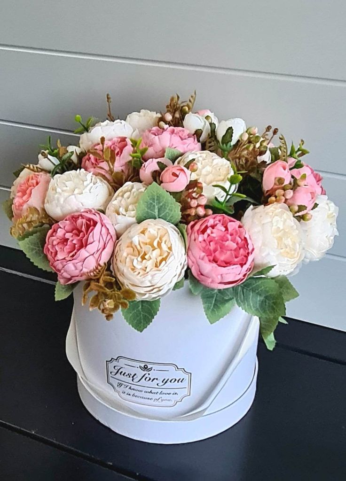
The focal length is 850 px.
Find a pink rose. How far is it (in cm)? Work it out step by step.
Position in the image: (79, 244)
Opposite edges: (55, 271), (105, 216)
Span in pixels = √((105 − 55)² + (271 − 216)²) = 74 px
True span ≈ 6.2 cm
Distance = focal length × true span / span in pixels = 850 × 6.2 / 74 = 71.2 cm
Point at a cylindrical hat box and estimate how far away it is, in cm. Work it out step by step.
Position in the image: (164, 368)
Opposite edges: (70, 363), (255, 375)
Span in pixels = √((255 − 70)² + (375 − 363)²) = 185 px
True span ≈ 17.5 cm
Distance = focal length × true span / span in pixels = 850 × 17.5 / 185 = 80.4 cm
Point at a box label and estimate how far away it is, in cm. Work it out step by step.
Position in the image: (148, 382)
Opposite edges: (106, 373), (189, 389)
Span in pixels = √((189 − 106)² + (389 − 373)²) = 85 px
True span ≈ 7.9 cm
Distance = focal length × true span / span in pixels = 850 × 7.9 / 85 = 79.0 cm
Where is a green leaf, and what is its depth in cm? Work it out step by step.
Position in the image: (157, 205)
Opposite edges: (139, 200), (180, 213)
Span in pixels = √((180 − 139)² + (213 − 200)²) = 43 px
True span ≈ 3.7 cm
Distance = focal length × true span / span in pixels = 850 × 3.7 / 43 = 73.1 cm
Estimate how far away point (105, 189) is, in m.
0.757
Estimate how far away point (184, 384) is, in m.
0.799
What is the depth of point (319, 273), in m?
0.987
